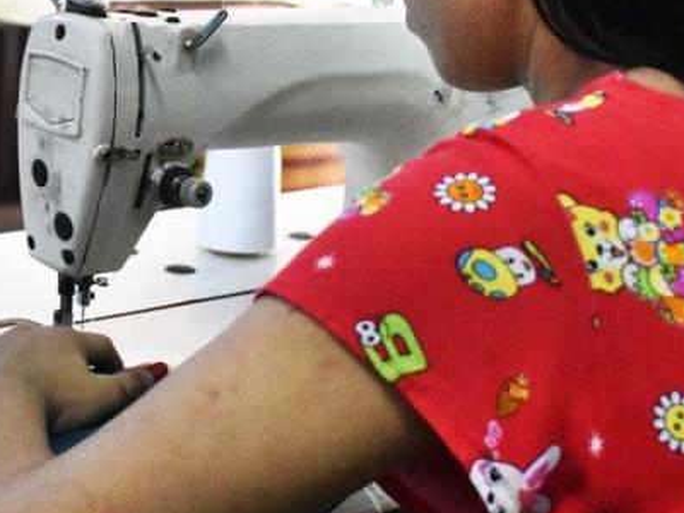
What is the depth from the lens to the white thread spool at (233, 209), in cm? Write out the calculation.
Edge pixels: (238, 148), (238, 257)
Real span across the line of sight ~ 11.9 cm
Span in the image = 257 - 148 = 109 px
Focal length ~ 1680 px
Depth = focal length * real span / span in the image = 1680 * 11.9 / 109 = 183.4 cm
